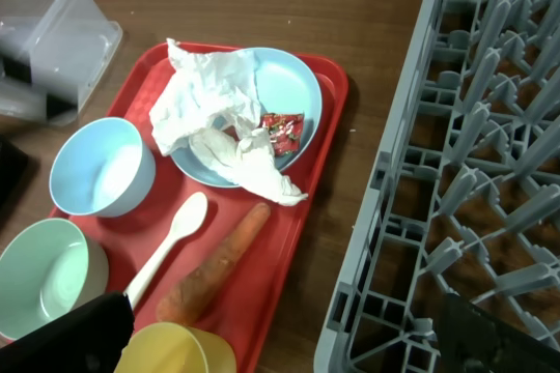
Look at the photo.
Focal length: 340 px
Suppose the picture is rotated 270 degrees clockwise. Is the pale-green bowl at (50, 275) then in the top or bottom half?
=> bottom
Suppose two copies of the large grey pegged plastic crate at (508, 76) slid sideways at the same speed in opposite directions. Which way, right or left, is the one that exits the photo first going?
=> right
